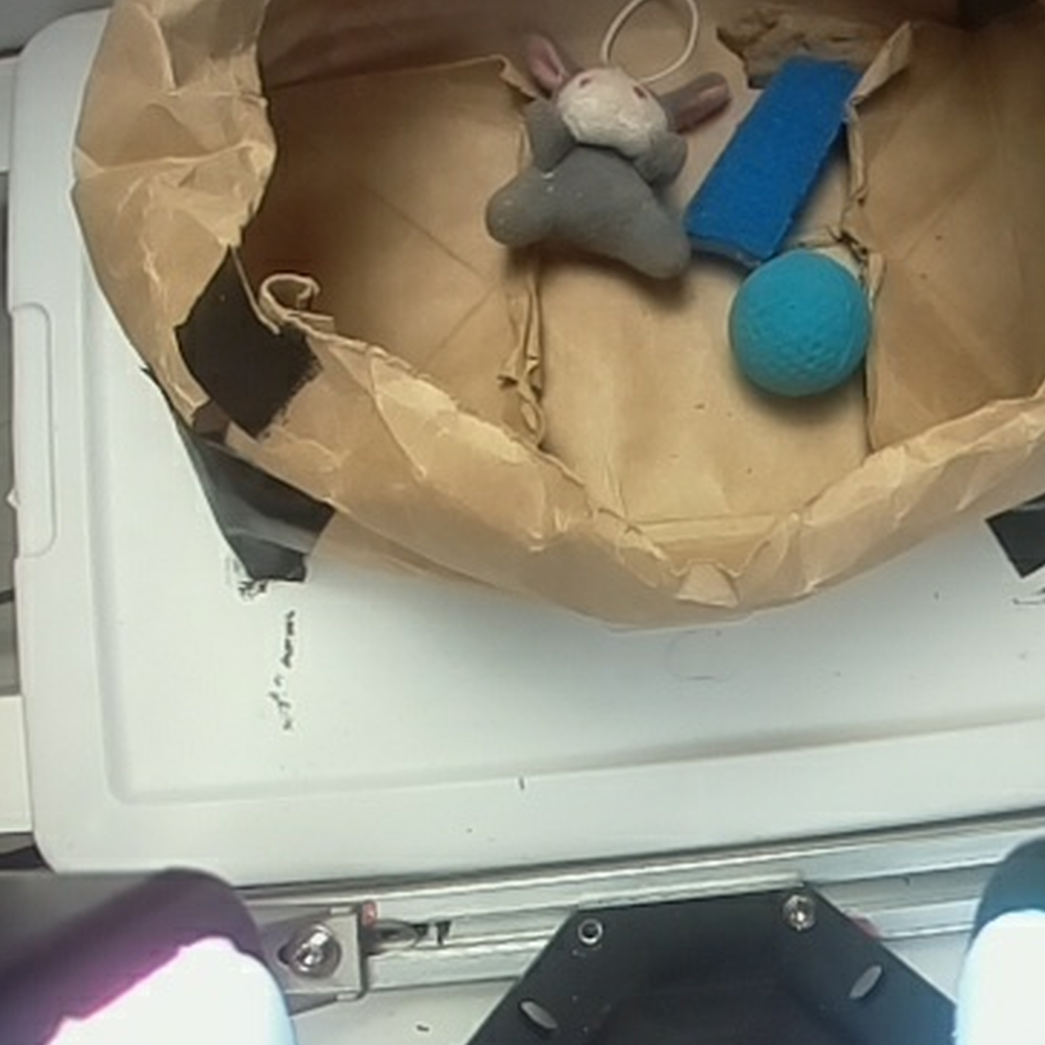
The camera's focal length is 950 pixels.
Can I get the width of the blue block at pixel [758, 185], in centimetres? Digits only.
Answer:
2.9
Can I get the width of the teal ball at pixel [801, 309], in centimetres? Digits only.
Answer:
3.8
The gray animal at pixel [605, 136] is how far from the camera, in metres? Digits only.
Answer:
0.267
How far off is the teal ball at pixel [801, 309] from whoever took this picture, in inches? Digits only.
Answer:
10.5
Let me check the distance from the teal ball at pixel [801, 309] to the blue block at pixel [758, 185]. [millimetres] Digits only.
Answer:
45
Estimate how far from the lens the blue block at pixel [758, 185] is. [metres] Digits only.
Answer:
0.280
